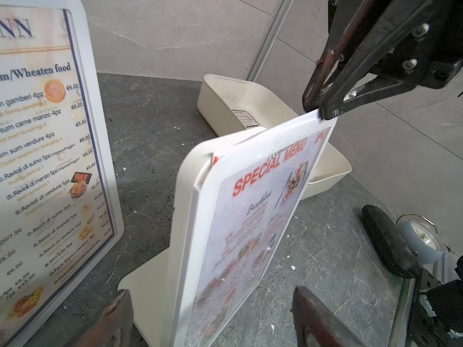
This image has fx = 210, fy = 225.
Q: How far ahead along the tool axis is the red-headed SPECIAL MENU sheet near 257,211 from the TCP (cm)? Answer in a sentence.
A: The forward distance from the fingertips along the gripper's axis to the red-headed SPECIAL MENU sheet near 257,211 is 4.9 cm.
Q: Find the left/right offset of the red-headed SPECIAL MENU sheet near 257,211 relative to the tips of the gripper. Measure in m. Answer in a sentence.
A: The arm's lateral step to align the jaws with the red-headed SPECIAL MENU sheet near 257,211 is 0.028 m right.
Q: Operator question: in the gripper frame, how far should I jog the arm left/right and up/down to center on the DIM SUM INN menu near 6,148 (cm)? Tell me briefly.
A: It's 11.8 cm left and 4.9 cm up.
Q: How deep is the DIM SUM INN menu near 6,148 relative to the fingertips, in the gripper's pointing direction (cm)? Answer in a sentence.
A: Only counting the approach direction, the DIM SUM INN menu near 6,148 is forward of the fingertip plane by 5.5 cm.
